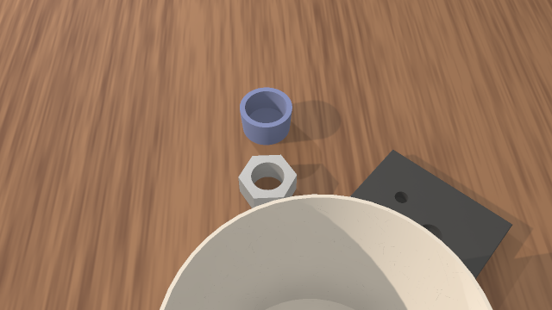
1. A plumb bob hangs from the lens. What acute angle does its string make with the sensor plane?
Around 55°
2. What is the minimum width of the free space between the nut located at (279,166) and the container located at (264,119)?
Around 2 cm
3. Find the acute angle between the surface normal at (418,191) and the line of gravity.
Around 0°
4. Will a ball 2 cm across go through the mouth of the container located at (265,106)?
Yes
